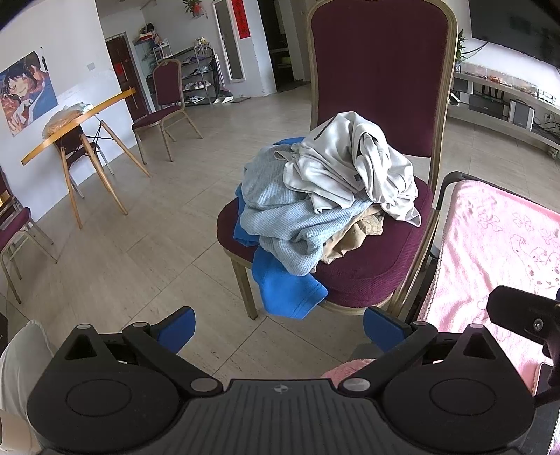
Camera distance of the point at x=321, y=298? Roughly is fine.
=> Roughly 0.37 m.
farther from camera: the point at x=384, y=89 or the point at x=207, y=113?
=> The point at x=207, y=113.
How far is the point at x=180, y=134 from where the picture was taken? Roughly is fine.
=> Roughly 2.62 m.
In this image, which is closer: the point at x=246, y=42 or the point at x=141, y=301?
=> The point at x=141, y=301.
